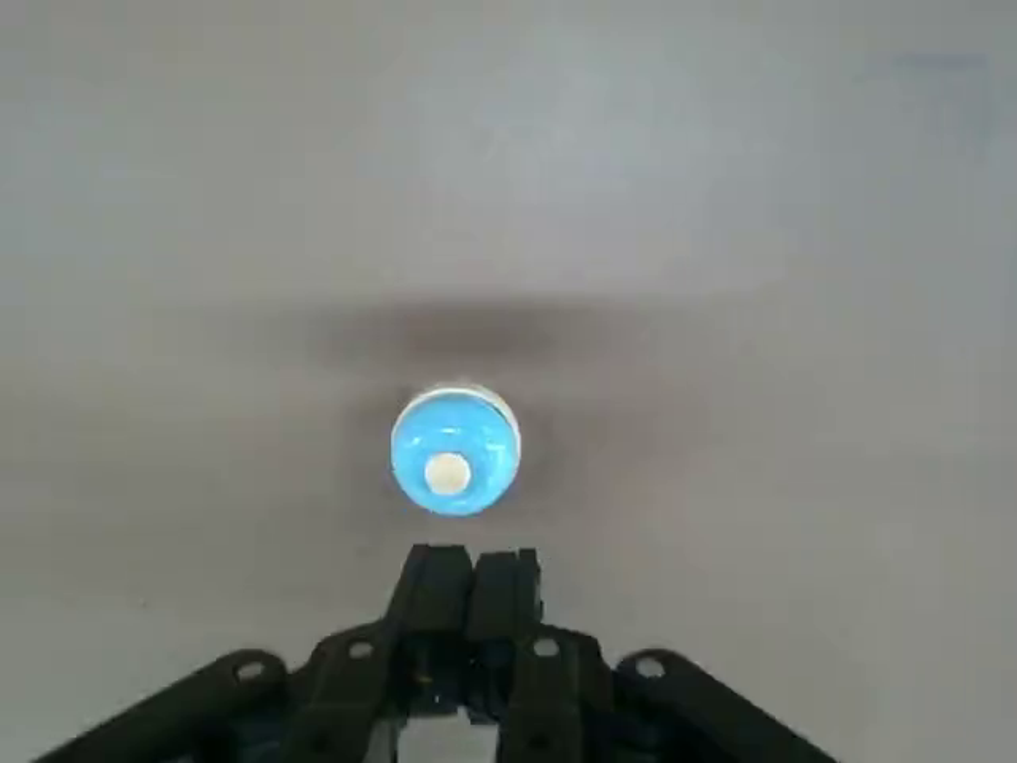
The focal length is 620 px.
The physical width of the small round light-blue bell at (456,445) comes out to six centimetres.
